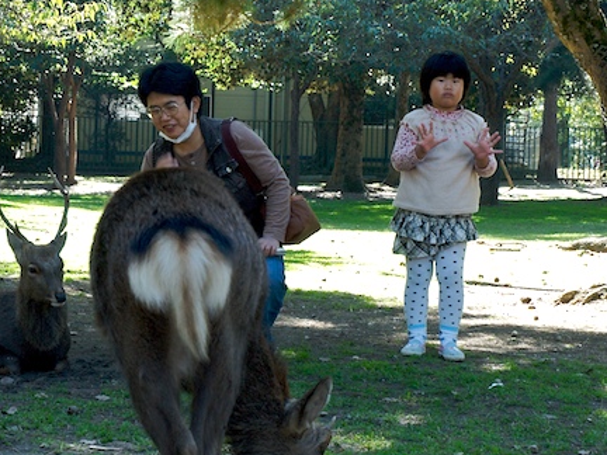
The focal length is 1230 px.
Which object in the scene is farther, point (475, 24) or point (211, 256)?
point (475, 24)

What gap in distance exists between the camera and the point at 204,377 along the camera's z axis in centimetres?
357

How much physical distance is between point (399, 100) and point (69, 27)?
9247mm

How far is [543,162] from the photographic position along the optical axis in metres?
38.7

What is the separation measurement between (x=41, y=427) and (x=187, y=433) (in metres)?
2.12

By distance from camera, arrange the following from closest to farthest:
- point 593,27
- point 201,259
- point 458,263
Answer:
1. point 201,259
2. point 458,263
3. point 593,27

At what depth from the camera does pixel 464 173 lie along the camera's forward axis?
704cm

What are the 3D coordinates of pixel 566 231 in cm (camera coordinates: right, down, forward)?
(403, 5, 1899)

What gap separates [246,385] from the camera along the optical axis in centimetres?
389

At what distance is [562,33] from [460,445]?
4.94 meters

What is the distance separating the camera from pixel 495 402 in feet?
20.1

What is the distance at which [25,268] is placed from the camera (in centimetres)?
656

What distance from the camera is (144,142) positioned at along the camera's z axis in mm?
34980

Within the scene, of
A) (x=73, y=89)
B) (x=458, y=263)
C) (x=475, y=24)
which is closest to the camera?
(x=458, y=263)

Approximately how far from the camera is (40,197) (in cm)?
2374

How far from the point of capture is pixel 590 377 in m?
6.90

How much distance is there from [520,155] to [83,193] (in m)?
18.9

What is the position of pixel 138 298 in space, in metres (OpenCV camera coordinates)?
(-0.47, 0.20, 3.49)

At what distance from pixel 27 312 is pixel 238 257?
131 inches

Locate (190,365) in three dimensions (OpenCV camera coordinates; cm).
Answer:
(-33, 40, 353)

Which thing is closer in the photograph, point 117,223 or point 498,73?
point 117,223

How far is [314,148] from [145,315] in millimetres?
33749
